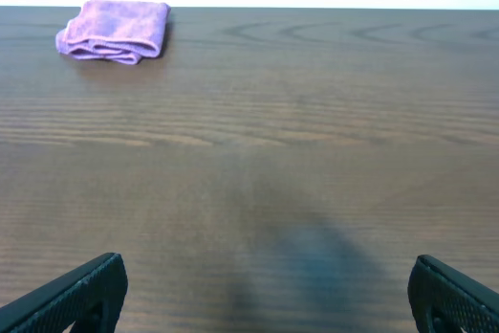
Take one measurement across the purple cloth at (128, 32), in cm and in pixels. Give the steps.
Real span ~ 12.5 cm
Edges: (65, 29), (163, 34)
Apparent span = sqrt((163 - 65)**2 + (34 - 29)**2) = 98 px
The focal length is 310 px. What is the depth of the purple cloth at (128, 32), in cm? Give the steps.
Depth = focal length * real span / apparent span = 310 * 12.5 / 98 = 39.5 cm
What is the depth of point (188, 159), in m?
0.298
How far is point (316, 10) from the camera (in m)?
0.547
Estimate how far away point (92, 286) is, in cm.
7.8
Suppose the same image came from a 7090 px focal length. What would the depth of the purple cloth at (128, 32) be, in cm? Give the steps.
Depth = focal length * real span / apparent span = 7090 * 12.5 / 98 = 904.3 cm
